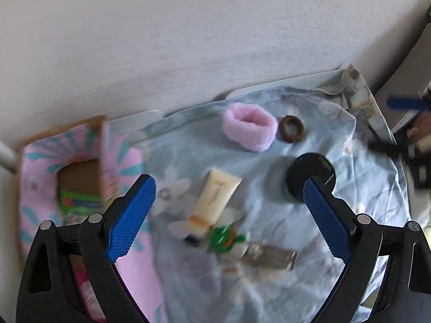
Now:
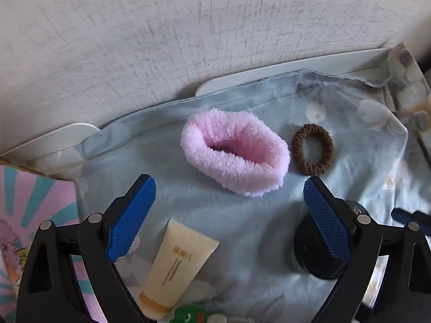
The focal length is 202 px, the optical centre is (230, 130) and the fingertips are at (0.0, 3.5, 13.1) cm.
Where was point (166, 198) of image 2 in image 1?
[208, 156]
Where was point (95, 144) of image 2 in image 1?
[159, 127]
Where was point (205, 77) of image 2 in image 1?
[231, 89]
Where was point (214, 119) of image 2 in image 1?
[239, 107]
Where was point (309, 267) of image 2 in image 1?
[298, 198]
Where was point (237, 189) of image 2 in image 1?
[251, 145]
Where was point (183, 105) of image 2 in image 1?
[218, 104]
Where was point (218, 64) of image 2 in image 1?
[238, 81]
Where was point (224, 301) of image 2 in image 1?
[246, 221]
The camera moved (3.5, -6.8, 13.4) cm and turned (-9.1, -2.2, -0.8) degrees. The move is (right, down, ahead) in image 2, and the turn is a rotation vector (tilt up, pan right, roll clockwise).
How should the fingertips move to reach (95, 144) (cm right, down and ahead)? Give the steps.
Match in image 1: (159, 127)
Lens distortion: too large to triangulate
Depth by eye ≈ 16.4 cm
Right of the camera ≈ -13.1 cm
Down from the camera ≈ 1.4 cm
From the fingertips = (right, down, depth) - fingertips = (-13.1, 1.4, 16.4) - (0.0, 3.5, 13.1) = (-13.1, -2.1, 3.3) cm
Between the fingers? no
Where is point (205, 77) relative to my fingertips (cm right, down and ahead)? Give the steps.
Match in image 1: (231, 89)
Lens distortion: small
Corrected for the turn = (231, 89) rotated by (9.1, 2.2, 0.8) degrees = (240, 54)
Parallax in x = 240 - 205 = 35 px
Pixels from centre = 240 - 230 = 10 px
Depth = (focal length × move right - pixels from centre × move ahead) / parallax = (202 × 3.5 - 10 × 13.4) / 35 = (707 - 134) / 35 = 573 / 35 = 16.4 cm
Right of the camera = (x - centre x) × depth / focal length = (205 - 230) × 16.4 / 202 = -2.0 cm
Down from the camera = (y - centre y) × depth / focal length = (77 - 130) × 16.4 / 202 = -4.3 cm
From the fingertips = (right, down, depth) - fingertips = (-2.0, -4.3, 16.4) - (0.0, 3.5, 13.1) = (-2.0, -7.8, 3.3) cm
Between the fingers? no
